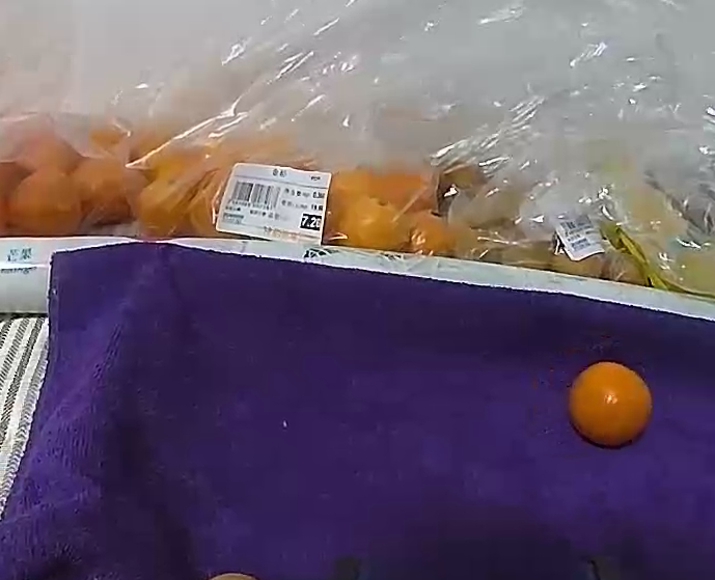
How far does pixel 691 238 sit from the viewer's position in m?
0.315

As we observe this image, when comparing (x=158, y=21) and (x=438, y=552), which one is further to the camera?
(x=158, y=21)

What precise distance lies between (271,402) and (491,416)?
0.082 metres

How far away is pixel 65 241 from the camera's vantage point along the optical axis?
25.1 cm

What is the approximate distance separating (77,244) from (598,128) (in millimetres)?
275

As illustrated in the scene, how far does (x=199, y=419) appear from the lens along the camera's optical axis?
19.7 centimetres

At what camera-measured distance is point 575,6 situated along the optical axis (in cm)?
34.3

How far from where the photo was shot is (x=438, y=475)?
203mm

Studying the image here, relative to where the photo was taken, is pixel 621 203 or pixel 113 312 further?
pixel 621 203

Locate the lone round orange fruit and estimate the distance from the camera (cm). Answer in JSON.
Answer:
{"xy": [610, 403], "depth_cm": 21.5}

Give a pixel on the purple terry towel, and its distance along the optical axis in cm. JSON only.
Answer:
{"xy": [323, 417], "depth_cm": 21.6}

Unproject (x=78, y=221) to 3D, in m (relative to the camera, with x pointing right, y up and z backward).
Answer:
(-0.144, 0.040, -0.306)

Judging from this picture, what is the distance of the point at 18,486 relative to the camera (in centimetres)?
14.2

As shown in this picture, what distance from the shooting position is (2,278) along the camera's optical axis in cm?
24.1

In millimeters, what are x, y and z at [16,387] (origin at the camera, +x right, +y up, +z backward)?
(-133, -31, -219)

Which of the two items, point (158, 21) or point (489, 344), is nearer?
point (489, 344)

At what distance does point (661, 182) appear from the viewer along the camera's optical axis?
331 mm

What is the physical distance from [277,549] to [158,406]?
5.7cm

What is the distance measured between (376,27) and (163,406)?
0.749 feet
